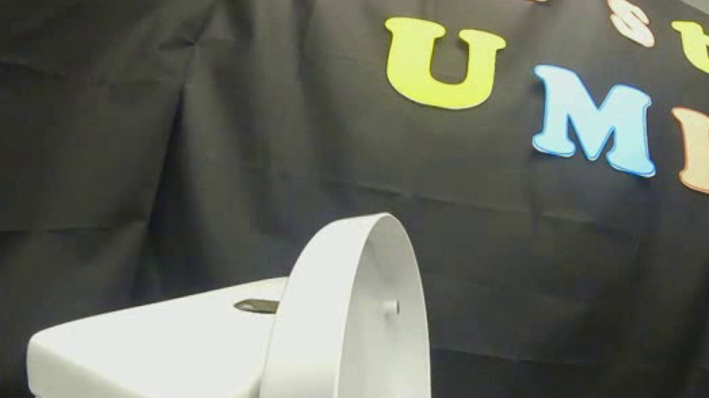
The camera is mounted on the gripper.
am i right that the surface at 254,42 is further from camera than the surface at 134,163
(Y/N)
Y
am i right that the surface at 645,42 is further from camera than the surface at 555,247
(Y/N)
Y
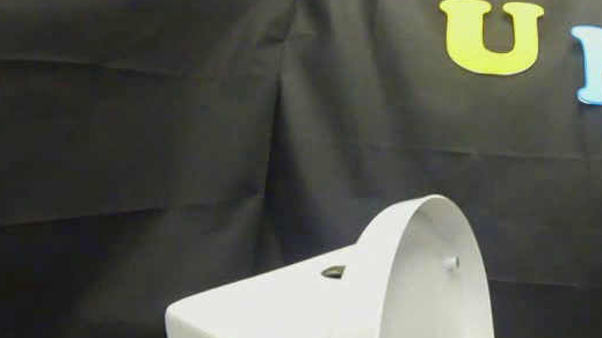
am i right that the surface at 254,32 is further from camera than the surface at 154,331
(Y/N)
Y
